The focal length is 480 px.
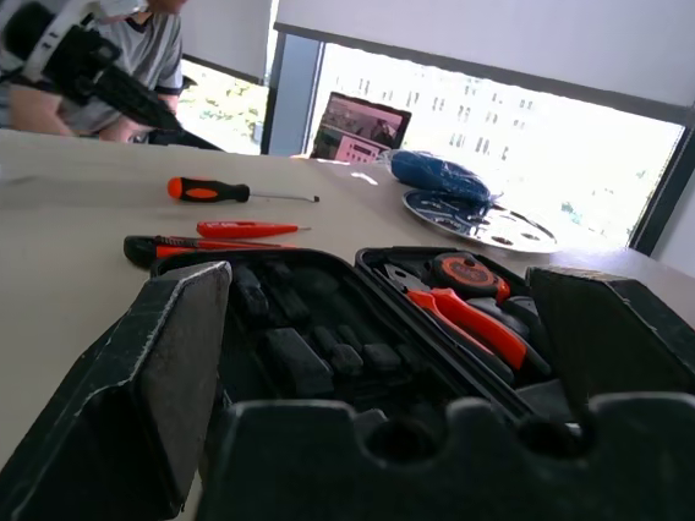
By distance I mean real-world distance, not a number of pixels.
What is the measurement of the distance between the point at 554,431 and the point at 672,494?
12 mm

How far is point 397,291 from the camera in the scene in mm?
338

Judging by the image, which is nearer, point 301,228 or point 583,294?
point 583,294

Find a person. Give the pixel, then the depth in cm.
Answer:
(147, 36), 96.7 cm

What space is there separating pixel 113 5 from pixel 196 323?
1.394ft

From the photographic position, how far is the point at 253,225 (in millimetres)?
434

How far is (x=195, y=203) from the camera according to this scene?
1.528 ft

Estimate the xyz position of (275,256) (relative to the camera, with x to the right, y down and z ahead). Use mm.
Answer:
(-51, -3, 346)

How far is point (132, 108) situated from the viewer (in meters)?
0.453

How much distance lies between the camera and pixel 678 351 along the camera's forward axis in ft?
0.201

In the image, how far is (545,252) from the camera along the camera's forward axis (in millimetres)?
605

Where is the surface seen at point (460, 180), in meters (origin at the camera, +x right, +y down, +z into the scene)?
(0.158, -0.113, 0.680)

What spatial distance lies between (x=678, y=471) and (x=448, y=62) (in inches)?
50.63

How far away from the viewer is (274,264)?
34.0 centimetres

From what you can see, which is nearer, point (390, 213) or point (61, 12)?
point (61, 12)

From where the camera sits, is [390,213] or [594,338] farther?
[390,213]

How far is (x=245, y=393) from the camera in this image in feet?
0.798

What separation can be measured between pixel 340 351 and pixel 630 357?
0.687ft
